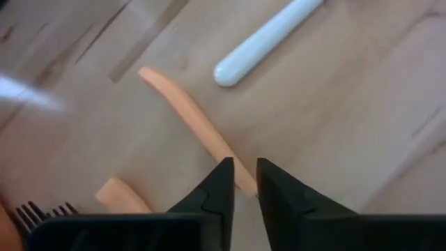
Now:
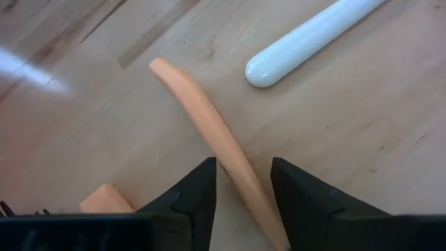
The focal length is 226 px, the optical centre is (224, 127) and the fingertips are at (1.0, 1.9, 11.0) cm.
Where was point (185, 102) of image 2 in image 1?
[173, 102]
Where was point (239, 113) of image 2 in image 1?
[213, 108]
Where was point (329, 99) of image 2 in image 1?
[278, 91]
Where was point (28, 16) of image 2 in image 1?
[24, 45]
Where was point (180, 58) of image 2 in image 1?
[162, 67]
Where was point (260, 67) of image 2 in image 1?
[225, 70]
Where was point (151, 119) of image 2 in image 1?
[144, 119]
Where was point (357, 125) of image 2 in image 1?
[299, 109]
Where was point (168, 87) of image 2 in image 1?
[157, 90]
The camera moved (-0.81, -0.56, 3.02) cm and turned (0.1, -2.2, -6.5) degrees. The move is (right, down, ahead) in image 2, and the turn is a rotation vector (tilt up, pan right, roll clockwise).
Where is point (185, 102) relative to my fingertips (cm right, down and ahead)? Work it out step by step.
Same point in image 1: (173, 102)
Lens distortion: small
Corrected for the turn = (173, 102) rotated by (-0.1, 2.2, 6.5) degrees = (185, 98)
Shift in y = 98 - 102 = -4 px, too small to triangulate
Estimated depth ≈ 11.2 cm
Right of the camera = (x - centre x) * depth / focal length = (185 - 224) * 11.2 / 226 = -1.9 cm
Down from the camera = (y - centre y) * depth / focal length = (102 - 127) * 11.2 / 226 = -1.2 cm
Offset = (right, down, depth) - fingertips = (-1.9, -1.2, 11.2) - (1.0, 1.9, 11.0) = (-2.9, -3.1, 0.2) cm
Between the fingers? no
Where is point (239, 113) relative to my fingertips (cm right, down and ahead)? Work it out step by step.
Same point in image 1: (213, 108)
Lens distortion: small
Corrected for the turn = (213, 108) rotated by (-0.1, 2.2, 6.5) degrees = (224, 108)
Shift in x = 224 - 239 = -15 px
Pixels from centre = 224 - 224 = 0 px
Depth = (focal length * move right - pixels from centre * move ahead) / shift = (226 * (-0.81) - 0 * 3.02) / (-15) = (-183.06 - 0) / (-15) = -183.06 / (-15) = 12.2 cm
Right of the camera = (x - centre x) * depth / focal length = (239 - 224) * 12.2 / 226 = 0.8 cm
Down from the camera = (y - centre y) * depth / focal length = (113 - 127) * 12.2 / 226 = -0.8 cm
Offset = (right, down, depth) - fingertips = (0.8, -0.8, 12.2) - (1.0, 1.9, 11.0) = (-0.2, -2.7, 1.2) cm
Between the fingers? no
